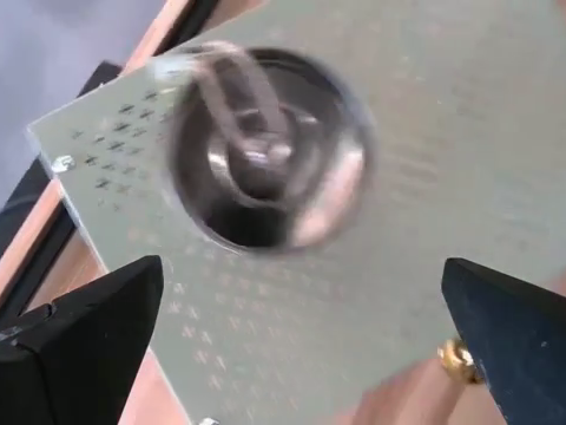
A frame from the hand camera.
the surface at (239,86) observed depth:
8.7 inches
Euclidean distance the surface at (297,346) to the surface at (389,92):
6.3 inches
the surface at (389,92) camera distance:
9.2 inches
